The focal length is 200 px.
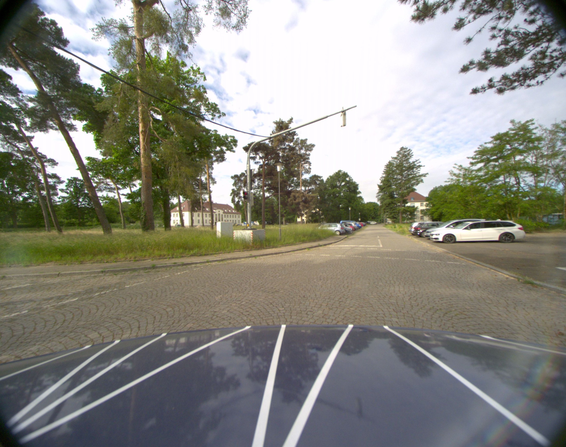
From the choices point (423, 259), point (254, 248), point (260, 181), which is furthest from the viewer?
point (260, 181)

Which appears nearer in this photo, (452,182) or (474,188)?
(474,188)

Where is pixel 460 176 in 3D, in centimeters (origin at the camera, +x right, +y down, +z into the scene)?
(1863, -515, 2100)

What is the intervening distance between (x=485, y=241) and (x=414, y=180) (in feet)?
230

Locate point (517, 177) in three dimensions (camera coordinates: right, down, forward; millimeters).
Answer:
(19179, -4000, 16353)

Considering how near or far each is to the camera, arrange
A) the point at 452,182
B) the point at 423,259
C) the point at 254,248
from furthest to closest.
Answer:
the point at 452,182
the point at 254,248
the point at 423,259

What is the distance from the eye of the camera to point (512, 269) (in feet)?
23.1

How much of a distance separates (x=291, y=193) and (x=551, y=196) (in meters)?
23.0

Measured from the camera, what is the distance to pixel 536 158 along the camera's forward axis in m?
18.6

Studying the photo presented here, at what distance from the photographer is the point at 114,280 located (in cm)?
661

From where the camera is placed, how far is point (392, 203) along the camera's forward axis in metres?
77.4

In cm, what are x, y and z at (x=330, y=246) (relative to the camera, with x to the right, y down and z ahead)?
(344, 153, 1478)

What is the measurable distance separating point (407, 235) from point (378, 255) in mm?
16909

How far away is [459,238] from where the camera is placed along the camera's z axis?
1304 centimetres

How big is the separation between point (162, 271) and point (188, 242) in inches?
99.0

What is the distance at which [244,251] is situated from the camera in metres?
10.9

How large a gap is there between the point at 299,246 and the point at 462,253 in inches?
356

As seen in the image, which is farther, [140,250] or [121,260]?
[140,250]

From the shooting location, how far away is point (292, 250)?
41.3 ft

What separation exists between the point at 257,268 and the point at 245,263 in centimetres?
138

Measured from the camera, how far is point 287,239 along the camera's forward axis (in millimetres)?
14017

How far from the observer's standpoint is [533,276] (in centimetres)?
606

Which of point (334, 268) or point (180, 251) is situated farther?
point (180, 251)
